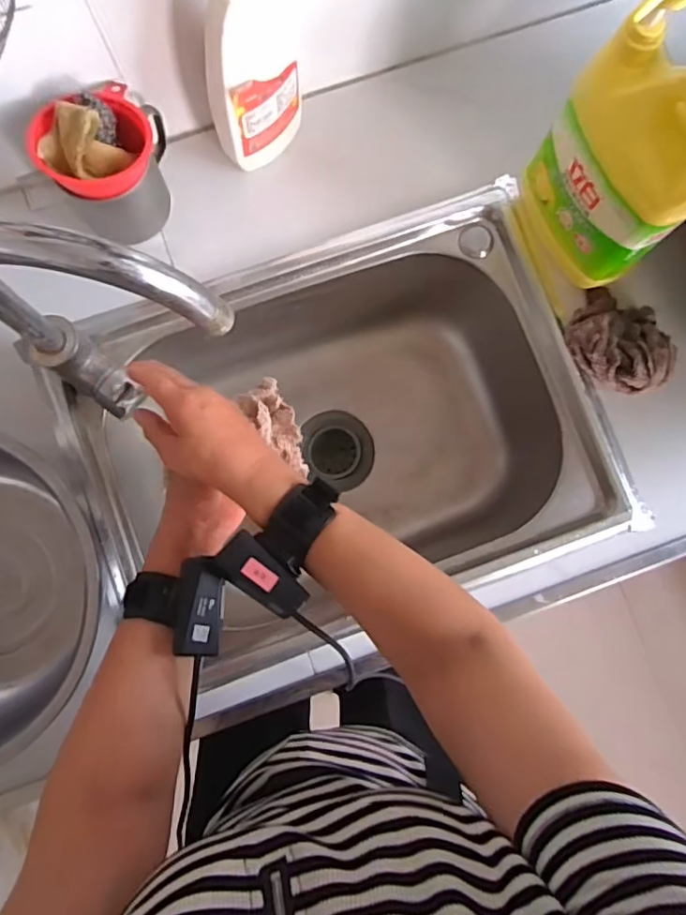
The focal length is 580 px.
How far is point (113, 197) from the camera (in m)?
0.504
